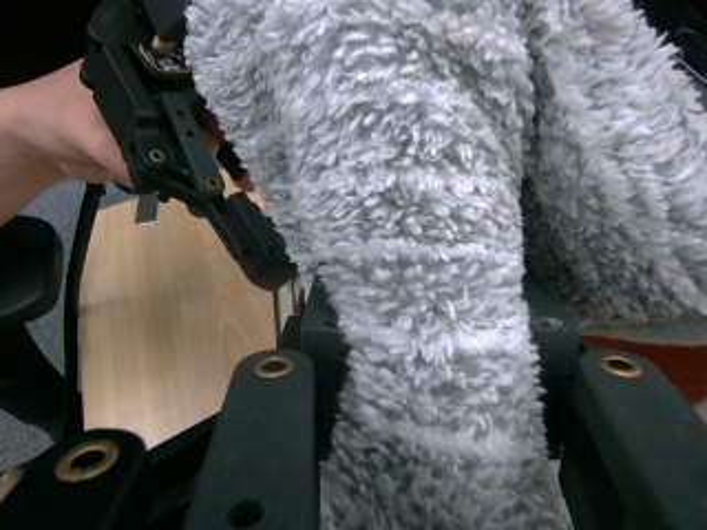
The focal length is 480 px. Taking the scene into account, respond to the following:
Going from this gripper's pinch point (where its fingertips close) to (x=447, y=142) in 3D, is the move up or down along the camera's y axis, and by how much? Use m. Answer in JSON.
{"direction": "up", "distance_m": 0.024}

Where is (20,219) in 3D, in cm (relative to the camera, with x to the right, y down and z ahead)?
(-24.1, -3.3, 36.0)

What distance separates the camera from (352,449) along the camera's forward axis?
0.249ft

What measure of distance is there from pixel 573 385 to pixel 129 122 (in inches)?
7.29

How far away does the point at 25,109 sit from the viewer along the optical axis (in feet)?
0.842

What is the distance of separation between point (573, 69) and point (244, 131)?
5.4 centimetres

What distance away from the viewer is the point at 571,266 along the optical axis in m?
0.082

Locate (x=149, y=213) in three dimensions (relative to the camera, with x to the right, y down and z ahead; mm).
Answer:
(-200, -51, 482)

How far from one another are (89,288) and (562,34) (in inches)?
18.45

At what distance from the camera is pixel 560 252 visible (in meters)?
0.082

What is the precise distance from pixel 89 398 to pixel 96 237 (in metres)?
0.160

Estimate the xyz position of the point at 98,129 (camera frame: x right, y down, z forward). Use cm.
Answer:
(-11.6, -6.2, 22.4)

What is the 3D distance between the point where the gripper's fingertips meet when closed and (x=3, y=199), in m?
0.295

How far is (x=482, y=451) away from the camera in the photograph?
2.70 inches

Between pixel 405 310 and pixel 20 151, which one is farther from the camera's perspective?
pixel 20 151

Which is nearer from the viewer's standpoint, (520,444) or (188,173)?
(520,444)

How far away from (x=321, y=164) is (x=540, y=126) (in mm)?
35

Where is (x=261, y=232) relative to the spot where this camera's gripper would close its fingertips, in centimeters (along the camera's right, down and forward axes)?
(-5.2, -1.9, 8.5)

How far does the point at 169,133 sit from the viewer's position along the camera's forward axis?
0.196 metres

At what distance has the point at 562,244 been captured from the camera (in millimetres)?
80

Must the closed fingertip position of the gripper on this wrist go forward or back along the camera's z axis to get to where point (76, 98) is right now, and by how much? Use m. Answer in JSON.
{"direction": "forward", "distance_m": 0.123}

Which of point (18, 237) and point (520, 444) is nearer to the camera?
point (520, 444)

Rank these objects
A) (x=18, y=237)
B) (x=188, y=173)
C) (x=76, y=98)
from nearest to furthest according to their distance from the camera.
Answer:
(x=188, y=173)
(x=76, y=98)
(x=18, y=237)

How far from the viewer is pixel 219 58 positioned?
0.254ft

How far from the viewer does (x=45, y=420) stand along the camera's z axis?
0.497m

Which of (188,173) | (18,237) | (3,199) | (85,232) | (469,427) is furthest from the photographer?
(85,232)

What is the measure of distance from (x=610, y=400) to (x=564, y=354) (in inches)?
0.47
